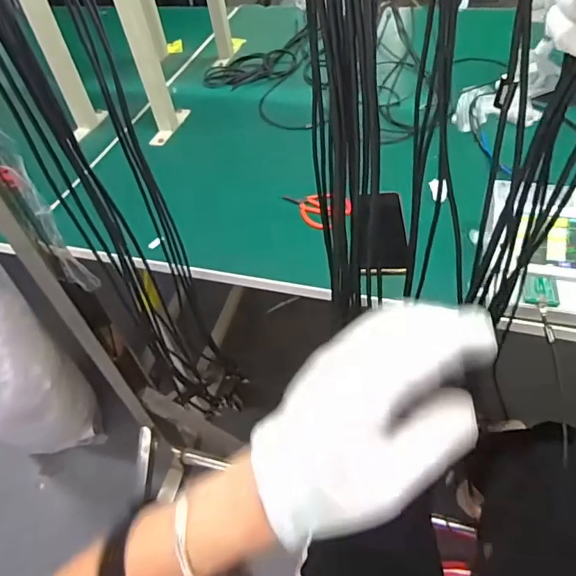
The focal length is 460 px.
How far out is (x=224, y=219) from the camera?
3.247ft

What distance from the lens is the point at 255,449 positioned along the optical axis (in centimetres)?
27.3

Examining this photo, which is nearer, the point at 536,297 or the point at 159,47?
the point at 536,297

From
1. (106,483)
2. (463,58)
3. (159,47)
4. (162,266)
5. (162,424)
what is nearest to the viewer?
(162,266)

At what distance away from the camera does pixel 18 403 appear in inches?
39.54

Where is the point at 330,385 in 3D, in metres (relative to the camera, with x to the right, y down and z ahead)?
(0.022, 0.048, 0.250)

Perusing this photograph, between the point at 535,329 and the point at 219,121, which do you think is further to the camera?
the point at 219,121

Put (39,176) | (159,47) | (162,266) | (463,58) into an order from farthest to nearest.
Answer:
(159,47)
(463,58)
(162,266)
(39,176)

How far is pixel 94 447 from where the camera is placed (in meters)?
1.414

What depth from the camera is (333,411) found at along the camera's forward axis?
0.245 meters

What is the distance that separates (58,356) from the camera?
118.0 centimetres

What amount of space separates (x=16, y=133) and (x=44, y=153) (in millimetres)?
41

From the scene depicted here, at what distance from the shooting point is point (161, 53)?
109.5 centimetres

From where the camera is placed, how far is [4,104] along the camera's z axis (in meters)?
0.459

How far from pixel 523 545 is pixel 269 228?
68.9 cm

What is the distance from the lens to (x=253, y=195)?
0.993 metres

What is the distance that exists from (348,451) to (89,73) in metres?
0.970

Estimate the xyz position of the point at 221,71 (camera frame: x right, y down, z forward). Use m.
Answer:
(-0.155, -0.506, 1.009)

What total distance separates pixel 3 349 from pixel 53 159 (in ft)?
1.707

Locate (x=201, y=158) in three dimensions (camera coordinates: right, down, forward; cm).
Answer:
(-17.8, -27.5, 93.1)

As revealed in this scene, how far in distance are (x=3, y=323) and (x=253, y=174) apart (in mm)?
559

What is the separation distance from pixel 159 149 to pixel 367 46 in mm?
724

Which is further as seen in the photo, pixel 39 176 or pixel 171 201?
pixel 171 201
